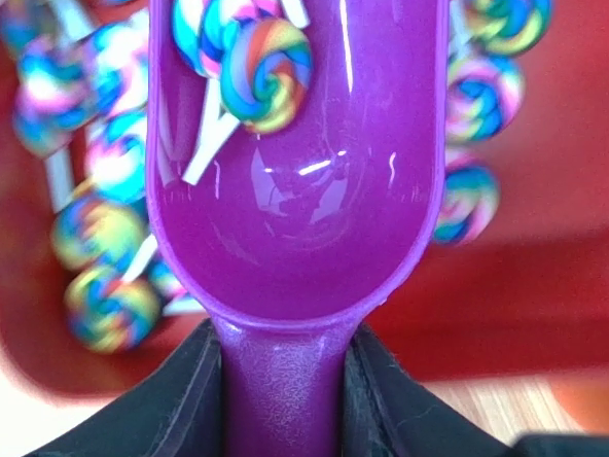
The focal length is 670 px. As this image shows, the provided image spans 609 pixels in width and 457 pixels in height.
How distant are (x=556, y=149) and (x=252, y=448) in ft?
0.531

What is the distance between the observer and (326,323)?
113 millimetres

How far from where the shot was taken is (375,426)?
0.087m

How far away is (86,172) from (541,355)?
0.150 m

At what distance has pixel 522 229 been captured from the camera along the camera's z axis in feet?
0.764

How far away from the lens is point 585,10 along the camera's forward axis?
0.735 feet

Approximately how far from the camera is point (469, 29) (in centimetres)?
18.8

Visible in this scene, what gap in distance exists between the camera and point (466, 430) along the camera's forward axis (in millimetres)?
86

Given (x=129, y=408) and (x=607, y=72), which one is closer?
(x=129, y=408)

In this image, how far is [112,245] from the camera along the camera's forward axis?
197 millimetres

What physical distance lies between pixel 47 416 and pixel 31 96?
0.413 ft

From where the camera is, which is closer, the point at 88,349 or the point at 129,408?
the point at 129,408

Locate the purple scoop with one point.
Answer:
[333,226]

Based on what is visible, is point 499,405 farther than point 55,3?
Yes

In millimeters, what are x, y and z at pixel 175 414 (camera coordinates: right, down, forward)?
(-18, 26, 91)

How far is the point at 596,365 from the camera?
192 millimetres

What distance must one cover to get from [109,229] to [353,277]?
0.339ft

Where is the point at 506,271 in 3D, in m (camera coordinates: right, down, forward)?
(0.070, 0.015, 0.233)
